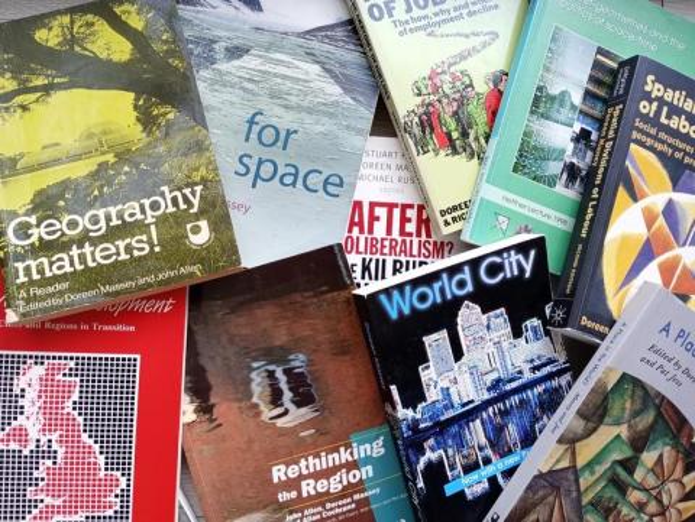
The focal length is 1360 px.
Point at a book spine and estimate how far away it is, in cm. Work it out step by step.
Location: (604, 187)
Edges: (569, 326), (636, 57)
Size in pixels = √((636 − 569)² + (326 − 57)²) = 277 px
True size ≈ 21.0 cm
Depth = focal length × true size / size in pixels = 1360 × 21.0 / 277 = 103.1 cm
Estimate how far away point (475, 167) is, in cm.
105.2
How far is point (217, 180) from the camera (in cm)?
100.5
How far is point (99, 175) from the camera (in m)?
0.986
